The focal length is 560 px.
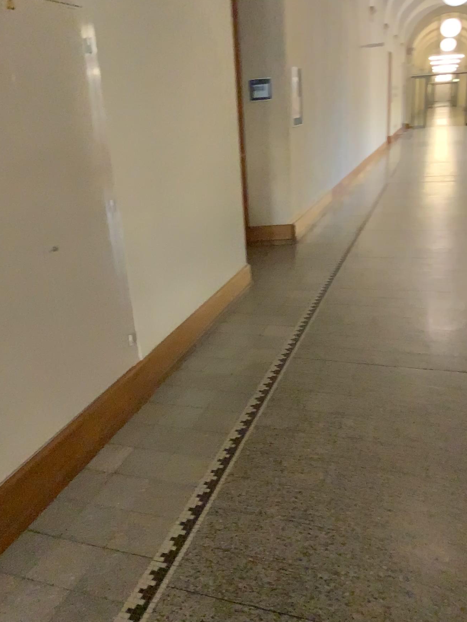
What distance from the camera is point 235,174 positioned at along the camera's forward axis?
428 cm

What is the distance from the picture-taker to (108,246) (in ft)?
8.82

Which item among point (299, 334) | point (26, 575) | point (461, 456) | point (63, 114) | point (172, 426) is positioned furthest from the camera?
point (299, 334)

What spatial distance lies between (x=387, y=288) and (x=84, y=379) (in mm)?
2782

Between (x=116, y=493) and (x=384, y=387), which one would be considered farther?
(x=384, y=387)

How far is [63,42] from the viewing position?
2.24 m

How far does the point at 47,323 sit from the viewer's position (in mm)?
2291

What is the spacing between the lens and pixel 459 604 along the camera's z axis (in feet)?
5.72

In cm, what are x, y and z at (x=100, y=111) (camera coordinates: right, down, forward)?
(-60, -91, 253)

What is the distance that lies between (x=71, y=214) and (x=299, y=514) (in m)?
1.53

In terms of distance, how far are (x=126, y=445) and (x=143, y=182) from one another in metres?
1.34

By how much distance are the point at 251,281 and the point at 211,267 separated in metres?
1.03

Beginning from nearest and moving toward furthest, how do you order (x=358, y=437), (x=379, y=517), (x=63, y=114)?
(x=379, y=517), (x=63, y=114), (x=358, y=437)

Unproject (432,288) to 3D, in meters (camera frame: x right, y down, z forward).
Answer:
(1.58, -0.18, 4.46)

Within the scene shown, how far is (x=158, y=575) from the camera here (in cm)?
193

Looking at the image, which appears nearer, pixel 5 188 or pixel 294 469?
pixel 5 188

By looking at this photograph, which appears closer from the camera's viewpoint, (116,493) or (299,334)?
(116,493)

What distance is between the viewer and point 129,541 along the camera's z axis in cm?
208

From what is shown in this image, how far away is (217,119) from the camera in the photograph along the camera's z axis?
3.88m

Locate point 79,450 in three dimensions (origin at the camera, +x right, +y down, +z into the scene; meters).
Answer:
(-0.69, 0.62, 2.52)

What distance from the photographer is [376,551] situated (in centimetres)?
196

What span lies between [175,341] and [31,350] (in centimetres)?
126

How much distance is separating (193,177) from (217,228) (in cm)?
51
